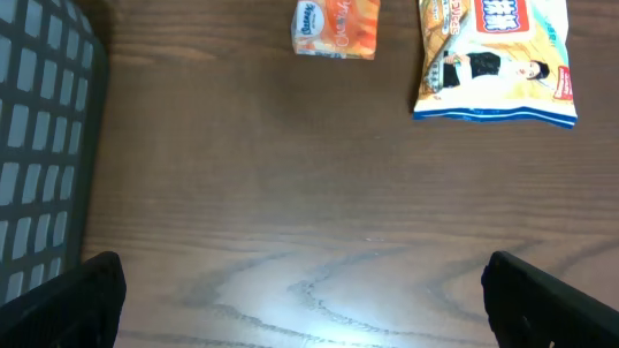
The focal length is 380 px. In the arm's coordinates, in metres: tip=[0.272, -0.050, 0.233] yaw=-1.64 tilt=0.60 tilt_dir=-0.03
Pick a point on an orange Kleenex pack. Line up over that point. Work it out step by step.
Orange Kleenex pack: pixel (336, 15)
Going straight down, the gripper lands at: (306, 217)
Gap right in the picture: about 0.026 m
Gap up in the picture: about 0.175 m
Picture right, in the arm's axes = (cos(yaw), sin(yaw)) = (cos(-1.64), sin(-1.64)) = (-0.069, -0.998)
Picture up, in the arm's axes = (-sin(yaw), cos(yaw)) = (0.998, -0.069)
Move = gap right * picture right + gap up * picture up = 0.026 * (-0.069, -0.998) + 0.175 * (0.998, -0.069) = (0.173, -0.038) m
Target = tip + move = (0.272, -0.050) + (0.173, -0.038) = (0.445, -0.088) m
Length of the move = sqrt(0.173^2 + (-0.038)^2) = 0.177 m
Lined up before the move (within 0.02 m)? 0.177 >= 0.02, so no
